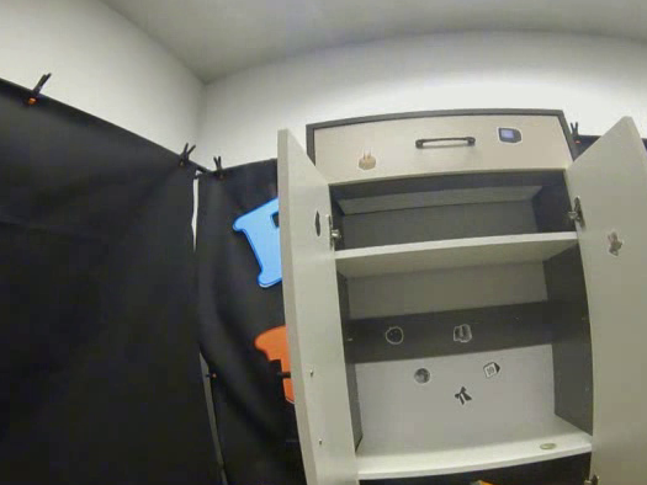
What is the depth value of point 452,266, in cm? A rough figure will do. 83 cm
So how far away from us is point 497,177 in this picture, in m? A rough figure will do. 0.70 m
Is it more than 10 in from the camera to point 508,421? Yes
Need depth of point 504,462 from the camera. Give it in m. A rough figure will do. 0.53 m
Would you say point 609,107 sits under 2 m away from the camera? Yes
